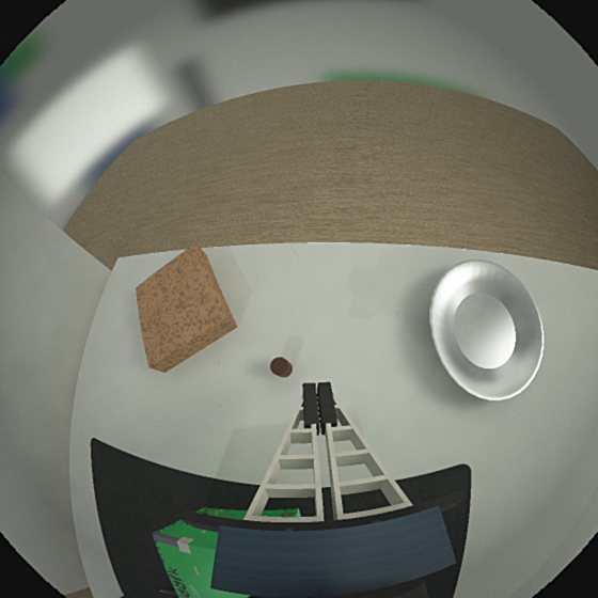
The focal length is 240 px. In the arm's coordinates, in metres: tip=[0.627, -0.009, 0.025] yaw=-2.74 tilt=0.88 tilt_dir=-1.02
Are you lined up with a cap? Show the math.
Cap: pixel (281, 367)
Spot straight below the gripper: (324, 393)
Gap right in the image ≈ -0.036 m
Gap up in the image ≈ 0.024 m
Image right, in the arm's axes = (cos(yaw), sin(yaw)) = (cos(-2.74), sin(-2.74)) = (-0.920, -0.391)
Image up, in the arm's axes = (-sin(yaw), cos(yaw)) = (0.391, -0.920)
Move = gap right * image right + gap up * image up = -0.036 * (-0.920, -0.391) + 0.024 * (0.391, -0.920) = (0.043, -0.008) m
Target = tip + move = (0.627, -0.009) + (0.043, -0.008) = (0.670, -0.017) m
Distance to move = sqrt(0.043^2 + (-0.008)^2) = 0.044 m
Lined up (within 0.02 m)? 0.044 >= 0.02, so no
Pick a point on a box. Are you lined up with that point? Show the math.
Box: pixel (182, 310)
Spot straight below the gripper: (324, 393)
Gap right in the image ≈ -0.149 m
Gap up in the image ≈ 0.086 m
Image right, in the arm's axes = (cos(yaw), sin(yaw)) = (cos(-2.74), sin(-2.74)) = (-0.920, -0.391)
Image up, in the arm's axes = (-sin(yaw), cos(yaw)) = (0.391, -0.920)
Move = gap right * image right + gap up * image up = -0.149 * (-0.920, -0.391) + 0.086 * (0.391, -0.920) = (0.171, -0.021) m
Target = tip + move = (0.627, -0.009) + (0.171, -0.021) = (0.798, -0.030) m
Distance to move = sqrt(0.171^2 + (-0.021)^2) = 0.172 m
Lined up (within 0.02 m)? 0.172 >= 0.02, so no
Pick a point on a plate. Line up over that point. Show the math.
Plate: pixel (486, 329)
Spot straight below the gripper: (324, 393)
Gap right in the image ≈ 0.179 m
Gap up in the image ≈ 0.039 m
Image right, in the arm's axes = (cos(yaw), sin(yaw)) = (cos(-2.74), sin(-2.74)) = (-0.920, -0.391)
Image up, in the arm's axes = (-sin(yaw), cos(yaw)) = (0.391, -0.920)
Move = gap right * image right + gap up * image up = 0.179 * (-0.920, -0.391) + 0.039 * (0.391, -0.920) = (-0.149, -0.106) m
Target = tip + move = (0.627, -0.009) + (-0.149, -0.106) = (0.478, -0.115) m
Distance to move = sqrt((-0.149)^2 + (-0.106)^2) = 0.183 m
Lined up before the move (within 0.02 m)? 0.183 >= 0.02, so no
